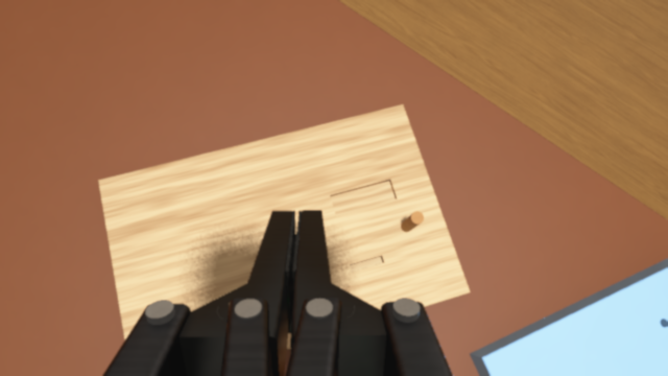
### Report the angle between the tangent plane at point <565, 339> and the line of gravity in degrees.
~90°.

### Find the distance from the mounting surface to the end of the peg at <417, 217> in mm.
~26 mm.

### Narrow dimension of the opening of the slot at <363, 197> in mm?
~13 mm.

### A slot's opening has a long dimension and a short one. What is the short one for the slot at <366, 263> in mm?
~4 mm.

